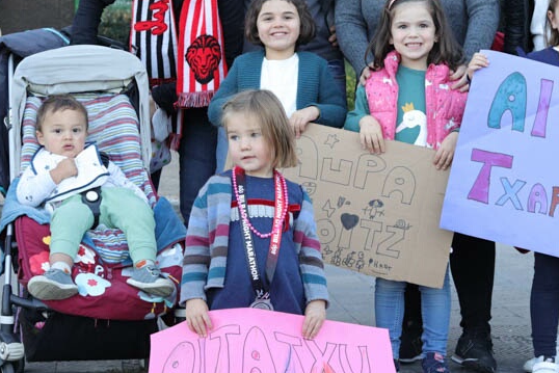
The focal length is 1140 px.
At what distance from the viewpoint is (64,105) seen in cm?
453

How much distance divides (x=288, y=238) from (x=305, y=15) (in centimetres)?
104

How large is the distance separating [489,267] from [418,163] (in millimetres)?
644

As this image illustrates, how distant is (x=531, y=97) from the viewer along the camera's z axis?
4.38m

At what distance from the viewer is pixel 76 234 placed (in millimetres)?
4244

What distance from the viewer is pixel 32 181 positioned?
4.42 m

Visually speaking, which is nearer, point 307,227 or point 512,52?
point 307,227

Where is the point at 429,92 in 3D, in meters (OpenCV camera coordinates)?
(0.60, -0.37, 4.51)

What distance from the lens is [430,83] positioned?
4.50 meters

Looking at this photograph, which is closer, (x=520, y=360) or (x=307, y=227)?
(x=307, y=227)

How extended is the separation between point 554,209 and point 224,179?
130 centimetres

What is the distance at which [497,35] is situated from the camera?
489cm

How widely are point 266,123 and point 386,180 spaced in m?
0.77

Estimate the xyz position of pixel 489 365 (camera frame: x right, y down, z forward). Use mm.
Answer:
(856, 726, 4664)

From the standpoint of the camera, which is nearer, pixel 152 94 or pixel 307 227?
pixel 307 227

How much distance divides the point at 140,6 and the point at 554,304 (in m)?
2.16

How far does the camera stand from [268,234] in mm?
3991

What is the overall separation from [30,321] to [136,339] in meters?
0.39

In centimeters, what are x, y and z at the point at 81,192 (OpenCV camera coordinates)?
(-76, 2, 442)

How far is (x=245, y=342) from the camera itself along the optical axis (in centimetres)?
381

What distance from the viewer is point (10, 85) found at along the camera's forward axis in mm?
4704
